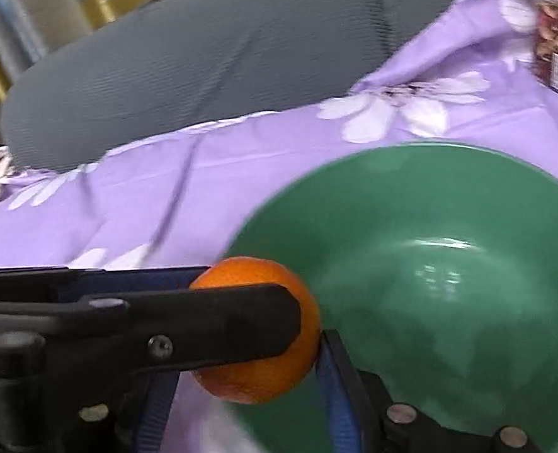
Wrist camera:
Between the point at (218, 271) and the point at (290, 75), the greater distance from the camera belongs to the point at (290, 75).
From the camera's viewpoint, the farther of the point at (517, 65) and the point at (158, 321) is the point at (517, 65).
The point at (167, 154) and the point at (373, 364) sit about 16.0 inches from each other.
